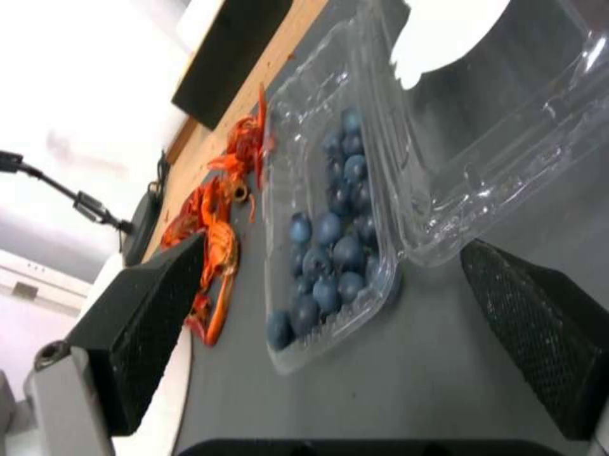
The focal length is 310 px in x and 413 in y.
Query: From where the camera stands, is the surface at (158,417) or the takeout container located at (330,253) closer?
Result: The takeout container located at (330,253), it seems.
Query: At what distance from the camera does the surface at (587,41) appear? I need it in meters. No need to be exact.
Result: Roughly 0.14 meters.
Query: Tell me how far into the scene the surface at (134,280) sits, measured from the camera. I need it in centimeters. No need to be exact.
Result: 9 centimeters, roughly.
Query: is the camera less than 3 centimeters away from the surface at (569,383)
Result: no
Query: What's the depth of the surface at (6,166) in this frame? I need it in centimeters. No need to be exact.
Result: It's 59 centimeters away.
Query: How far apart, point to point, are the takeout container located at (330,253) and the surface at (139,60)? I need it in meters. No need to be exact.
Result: approx 0.58 meters
